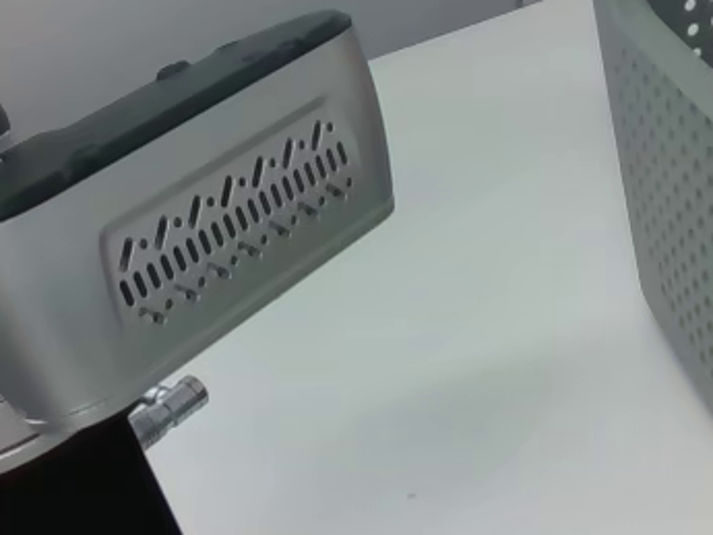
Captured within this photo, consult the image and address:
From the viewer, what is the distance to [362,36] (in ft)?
2.79

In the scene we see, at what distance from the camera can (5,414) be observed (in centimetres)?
24.2

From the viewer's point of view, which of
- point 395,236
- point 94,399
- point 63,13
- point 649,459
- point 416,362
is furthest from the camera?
point 63,13

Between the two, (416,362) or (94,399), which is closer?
(94,399)

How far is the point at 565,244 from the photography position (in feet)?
1.82

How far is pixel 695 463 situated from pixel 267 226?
0.771 ft

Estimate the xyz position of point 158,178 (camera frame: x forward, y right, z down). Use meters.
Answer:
(0.236, -0.038, -0.017)

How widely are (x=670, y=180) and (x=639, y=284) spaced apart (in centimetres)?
12.9

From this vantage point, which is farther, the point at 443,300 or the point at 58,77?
the point at 58,77

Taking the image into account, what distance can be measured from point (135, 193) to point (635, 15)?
0.648 ft

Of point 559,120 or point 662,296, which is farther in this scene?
point 559,120

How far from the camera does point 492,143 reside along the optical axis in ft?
2.10

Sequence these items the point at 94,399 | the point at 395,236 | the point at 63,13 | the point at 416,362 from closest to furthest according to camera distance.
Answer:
the point at 94,399
the point at 416,362
the point at 395,236
the point at 63,13

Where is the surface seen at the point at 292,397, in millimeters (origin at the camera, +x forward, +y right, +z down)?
(517, -27, 54)

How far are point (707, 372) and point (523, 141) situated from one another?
0.23m

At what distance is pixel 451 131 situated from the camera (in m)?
0.66

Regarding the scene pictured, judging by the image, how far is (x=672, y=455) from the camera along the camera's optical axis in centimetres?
44.1

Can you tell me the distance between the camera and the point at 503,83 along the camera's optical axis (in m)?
0.69

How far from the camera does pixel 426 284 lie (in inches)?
21.93

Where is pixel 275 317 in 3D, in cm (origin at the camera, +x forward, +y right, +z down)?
(56.7, -3.7, 2.3)

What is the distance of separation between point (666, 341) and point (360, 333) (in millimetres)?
128

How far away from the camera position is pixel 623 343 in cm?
49.3

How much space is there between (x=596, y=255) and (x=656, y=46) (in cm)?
19.2
